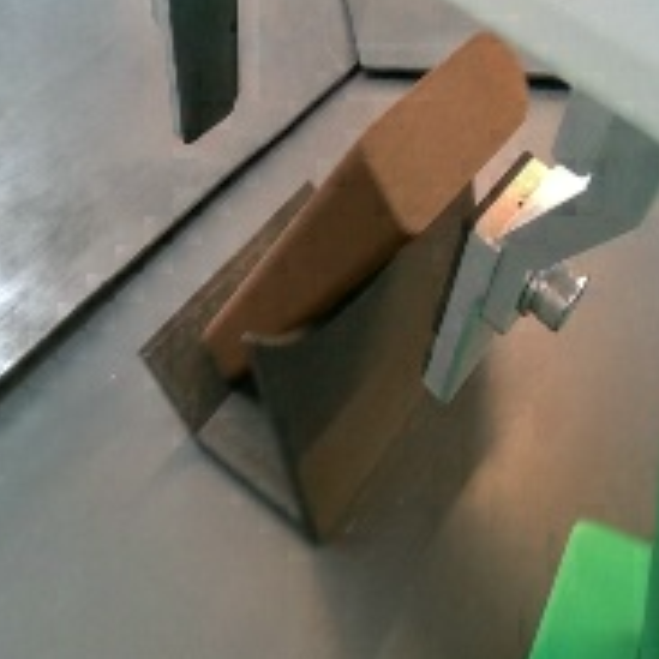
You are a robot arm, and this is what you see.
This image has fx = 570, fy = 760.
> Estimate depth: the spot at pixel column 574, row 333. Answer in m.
0.247 m
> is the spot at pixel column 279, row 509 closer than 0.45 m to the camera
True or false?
true
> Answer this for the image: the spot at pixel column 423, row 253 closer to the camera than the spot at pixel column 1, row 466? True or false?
true
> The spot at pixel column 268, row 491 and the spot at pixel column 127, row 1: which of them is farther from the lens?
the spot at pixel column 127, row 1
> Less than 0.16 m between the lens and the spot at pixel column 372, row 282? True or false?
false
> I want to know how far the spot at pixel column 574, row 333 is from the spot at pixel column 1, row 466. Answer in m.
0.290 m
